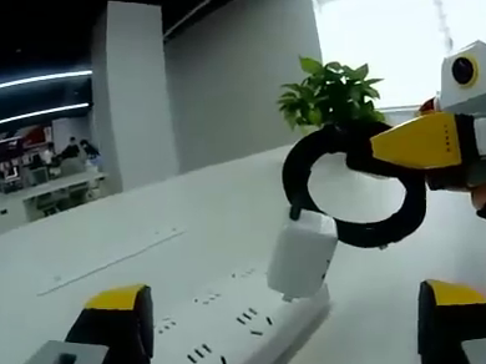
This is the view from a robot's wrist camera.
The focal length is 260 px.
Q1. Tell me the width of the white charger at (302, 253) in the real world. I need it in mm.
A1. The white charger at (302, 253): about 32 millimetres.

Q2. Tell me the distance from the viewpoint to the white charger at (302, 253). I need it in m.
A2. Looks like 0.139 metres.

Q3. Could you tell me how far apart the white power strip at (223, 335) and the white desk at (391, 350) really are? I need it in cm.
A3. My estimate is 11.4 centimetres.

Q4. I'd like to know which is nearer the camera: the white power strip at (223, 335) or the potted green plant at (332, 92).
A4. I'd say the white power strip.

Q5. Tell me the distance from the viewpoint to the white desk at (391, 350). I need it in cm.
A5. Depth: 13.4 centimetres.

